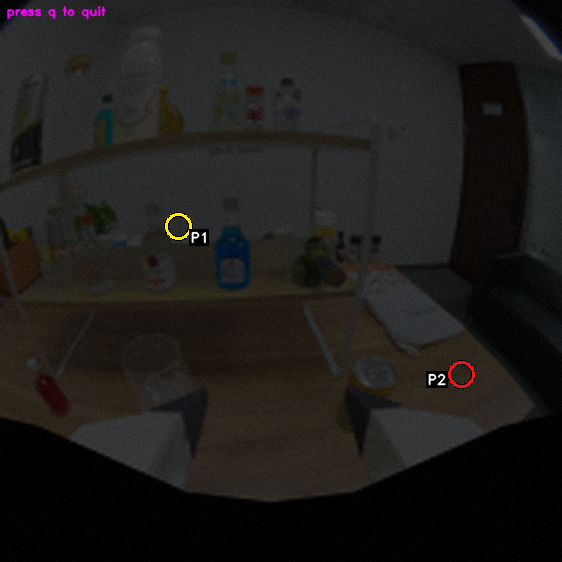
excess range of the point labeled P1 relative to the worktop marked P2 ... 160.8 centimeters.
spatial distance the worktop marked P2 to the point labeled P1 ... 205.7 centimeters.
